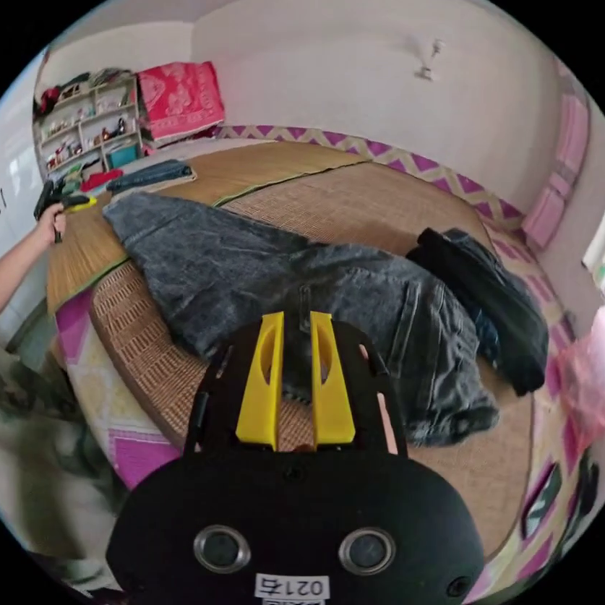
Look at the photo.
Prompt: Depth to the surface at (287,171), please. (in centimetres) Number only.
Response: 114.6

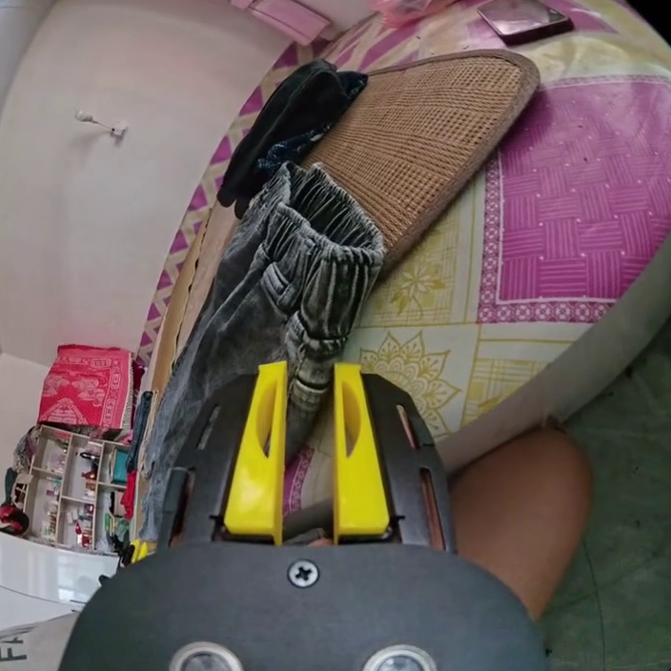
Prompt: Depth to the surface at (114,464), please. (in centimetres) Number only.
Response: 251.4

